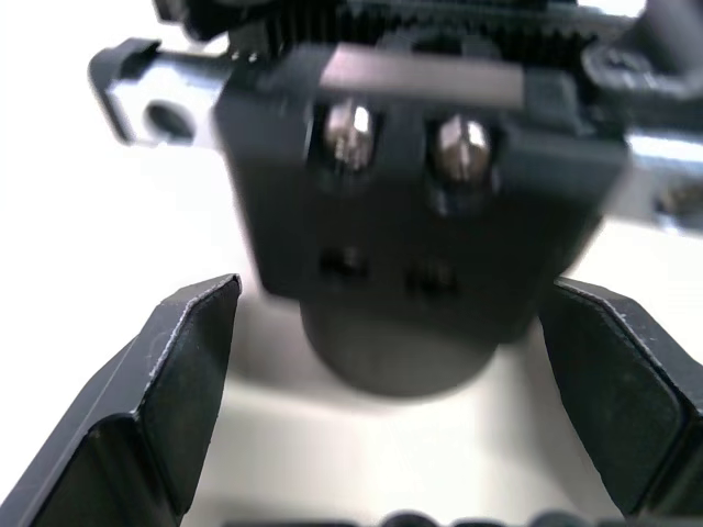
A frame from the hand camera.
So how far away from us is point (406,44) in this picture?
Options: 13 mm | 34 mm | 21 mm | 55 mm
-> 55 mm
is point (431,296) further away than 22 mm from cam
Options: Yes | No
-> Yes
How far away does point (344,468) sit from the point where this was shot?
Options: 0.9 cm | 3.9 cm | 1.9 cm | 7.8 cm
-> 7.8 cm
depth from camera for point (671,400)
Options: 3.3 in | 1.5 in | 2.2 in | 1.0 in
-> 2.2 in
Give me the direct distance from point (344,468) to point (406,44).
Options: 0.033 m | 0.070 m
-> 0.070 m
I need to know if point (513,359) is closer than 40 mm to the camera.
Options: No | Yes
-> No
